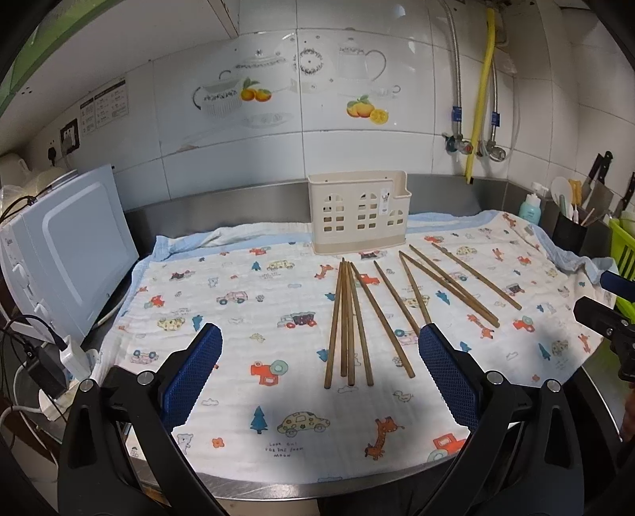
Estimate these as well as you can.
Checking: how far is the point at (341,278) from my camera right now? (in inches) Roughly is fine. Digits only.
16
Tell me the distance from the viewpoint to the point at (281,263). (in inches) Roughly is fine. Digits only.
18
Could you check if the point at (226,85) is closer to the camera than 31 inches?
Yes
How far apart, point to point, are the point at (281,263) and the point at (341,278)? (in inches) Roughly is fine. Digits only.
5
